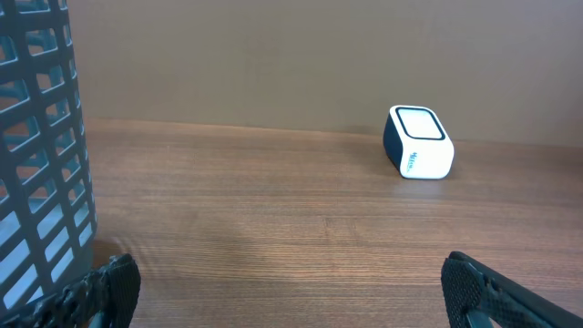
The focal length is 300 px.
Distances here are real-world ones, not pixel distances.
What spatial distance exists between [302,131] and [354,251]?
329 mm

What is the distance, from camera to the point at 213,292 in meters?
0.279

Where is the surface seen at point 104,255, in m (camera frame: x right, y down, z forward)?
(-0.196, 0.094, 0.305)

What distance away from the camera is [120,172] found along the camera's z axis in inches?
17.06

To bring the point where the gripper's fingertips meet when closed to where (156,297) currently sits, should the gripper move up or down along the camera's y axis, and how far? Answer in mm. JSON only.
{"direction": "down", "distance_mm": 88}

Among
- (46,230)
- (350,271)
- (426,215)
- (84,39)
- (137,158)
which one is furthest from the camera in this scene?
(84,39)

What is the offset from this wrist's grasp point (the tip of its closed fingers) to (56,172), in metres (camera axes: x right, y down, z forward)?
(-0.167, -0.028, 0.113)

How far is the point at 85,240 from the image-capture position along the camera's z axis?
0.859ft

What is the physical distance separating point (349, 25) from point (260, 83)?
19.5cm

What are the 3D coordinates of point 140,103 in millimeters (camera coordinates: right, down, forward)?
(-301, -122, 583)

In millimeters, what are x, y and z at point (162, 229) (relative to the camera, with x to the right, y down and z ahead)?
(-152, 75, 344)

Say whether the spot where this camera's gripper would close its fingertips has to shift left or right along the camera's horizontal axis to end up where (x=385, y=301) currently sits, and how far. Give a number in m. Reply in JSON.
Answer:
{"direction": "right", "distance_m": 0.092}

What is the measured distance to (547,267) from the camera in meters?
0.347

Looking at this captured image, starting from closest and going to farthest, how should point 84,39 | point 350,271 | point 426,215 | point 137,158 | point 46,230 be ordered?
point 46,230 < point 350,271 < point 426,215 < point 137,158 < point 84,39

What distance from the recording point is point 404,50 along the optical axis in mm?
561

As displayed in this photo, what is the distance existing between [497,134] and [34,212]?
0.794m

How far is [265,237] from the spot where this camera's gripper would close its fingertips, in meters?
0.261

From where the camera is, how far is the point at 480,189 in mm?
485

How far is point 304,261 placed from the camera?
12.71 inches

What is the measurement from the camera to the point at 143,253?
311mm

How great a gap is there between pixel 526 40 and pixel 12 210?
77.5 cm

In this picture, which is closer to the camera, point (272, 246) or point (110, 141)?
point (272, 246)

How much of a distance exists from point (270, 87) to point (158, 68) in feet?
0.698

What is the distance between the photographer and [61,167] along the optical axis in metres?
0.214

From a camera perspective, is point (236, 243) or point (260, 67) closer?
point (236, 243)

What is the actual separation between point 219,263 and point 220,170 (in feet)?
0.603

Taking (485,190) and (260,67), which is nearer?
(485,190)
